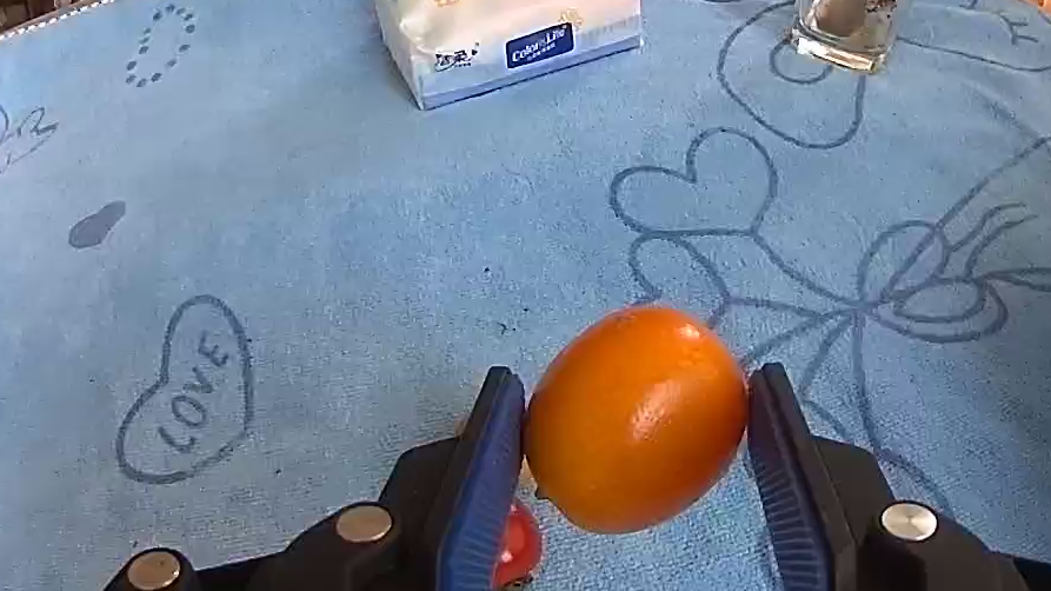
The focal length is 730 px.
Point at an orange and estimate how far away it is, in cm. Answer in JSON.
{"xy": [639, 413], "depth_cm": 11.2}
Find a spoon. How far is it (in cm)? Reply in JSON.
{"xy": [842, 5], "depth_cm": 36.0}
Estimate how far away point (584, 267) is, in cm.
26.8
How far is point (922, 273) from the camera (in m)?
0.266
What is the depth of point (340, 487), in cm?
19.9
